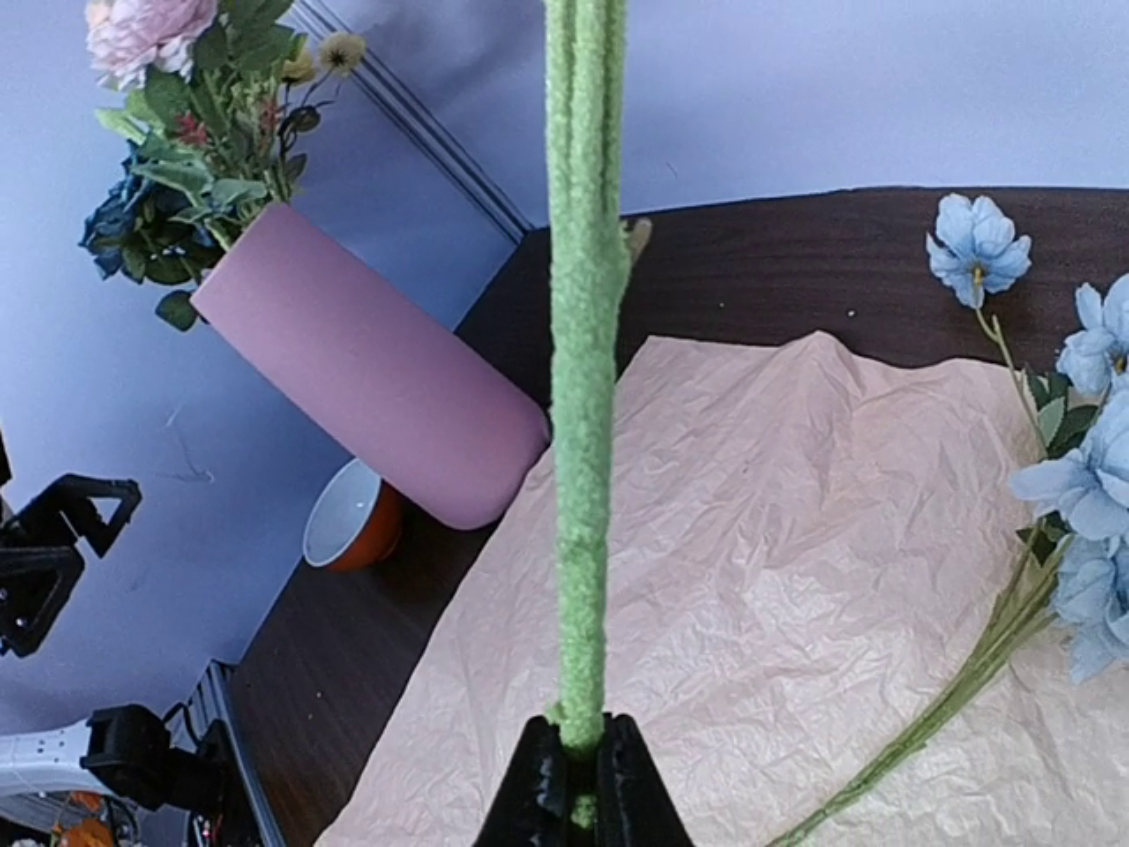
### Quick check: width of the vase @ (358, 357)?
Maybe 10.3 cm.

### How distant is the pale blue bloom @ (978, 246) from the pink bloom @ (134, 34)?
I'd say 45.4 cm.

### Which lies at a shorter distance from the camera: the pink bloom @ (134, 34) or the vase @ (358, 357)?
Going with the pink bloom.

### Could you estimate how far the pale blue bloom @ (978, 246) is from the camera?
Depth: 26.1 cm.

